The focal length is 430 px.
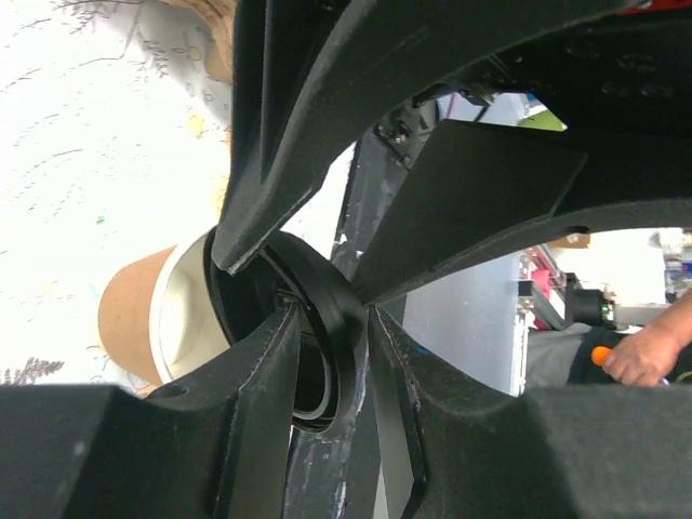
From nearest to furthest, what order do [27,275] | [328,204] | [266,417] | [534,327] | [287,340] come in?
[266,417] < [287,340] < [27,275] < [328,204] < [534,327]

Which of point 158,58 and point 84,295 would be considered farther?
point 158,58

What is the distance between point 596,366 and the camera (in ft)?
3.033

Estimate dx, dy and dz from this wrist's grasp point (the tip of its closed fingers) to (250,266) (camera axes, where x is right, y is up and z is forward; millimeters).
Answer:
(-32, 17, 12)

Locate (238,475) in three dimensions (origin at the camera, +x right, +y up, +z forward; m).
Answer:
(-0.014, -0.031, 0.061)

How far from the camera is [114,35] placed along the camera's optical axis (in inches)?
9.28

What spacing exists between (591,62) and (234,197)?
0.299 ft

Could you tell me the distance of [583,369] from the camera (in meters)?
0.931

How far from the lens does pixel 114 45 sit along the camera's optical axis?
23.5 cm

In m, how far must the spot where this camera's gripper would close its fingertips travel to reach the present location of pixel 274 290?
0.030

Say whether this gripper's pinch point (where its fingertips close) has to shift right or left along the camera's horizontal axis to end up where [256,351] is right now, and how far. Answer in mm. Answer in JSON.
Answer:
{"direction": "left", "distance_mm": 17}

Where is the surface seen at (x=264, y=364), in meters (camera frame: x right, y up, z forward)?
(-0.016, -0.022, 0.090)

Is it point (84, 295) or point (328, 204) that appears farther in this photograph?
point (328, 204)

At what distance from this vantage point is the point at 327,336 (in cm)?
13.6

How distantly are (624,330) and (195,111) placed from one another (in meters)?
1.036

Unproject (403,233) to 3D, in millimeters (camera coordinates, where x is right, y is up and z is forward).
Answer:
(24, 11, 151)

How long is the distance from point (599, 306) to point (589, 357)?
120 mm

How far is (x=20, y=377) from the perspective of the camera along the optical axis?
0.637 feet

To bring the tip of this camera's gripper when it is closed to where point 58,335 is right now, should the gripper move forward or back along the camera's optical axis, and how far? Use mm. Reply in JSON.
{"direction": "forward", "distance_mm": 58}

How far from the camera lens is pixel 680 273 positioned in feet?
6.578

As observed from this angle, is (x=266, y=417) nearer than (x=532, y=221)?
Yes

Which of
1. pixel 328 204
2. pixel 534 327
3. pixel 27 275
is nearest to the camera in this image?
pixel 27 275

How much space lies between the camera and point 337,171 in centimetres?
38.5

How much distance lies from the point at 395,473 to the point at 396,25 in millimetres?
70

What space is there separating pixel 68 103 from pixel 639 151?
24.7 cm

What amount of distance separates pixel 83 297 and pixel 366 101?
7.91 inches

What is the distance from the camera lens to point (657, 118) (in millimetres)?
91
